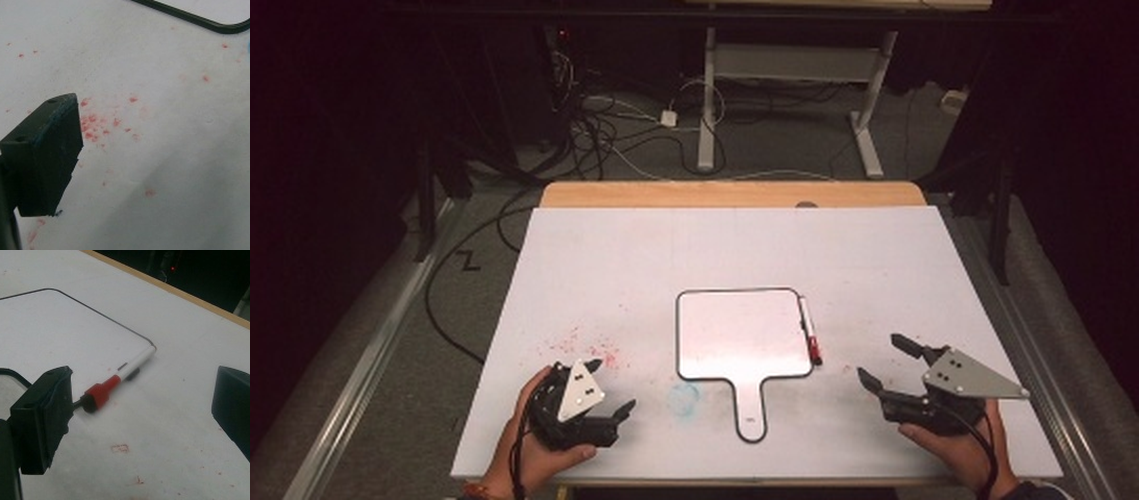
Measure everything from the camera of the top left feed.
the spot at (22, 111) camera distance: 17.5 centimetres.
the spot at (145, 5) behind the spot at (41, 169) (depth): 11.7 centimetres.
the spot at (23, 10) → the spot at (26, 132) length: 20.7 centimetres.
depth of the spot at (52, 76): 18.4 centimetres.
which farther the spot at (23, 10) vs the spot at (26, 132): The spot at (23, 10).
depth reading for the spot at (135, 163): 13.1 centimetres.
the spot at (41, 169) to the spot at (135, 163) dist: 6.2 centimetres.
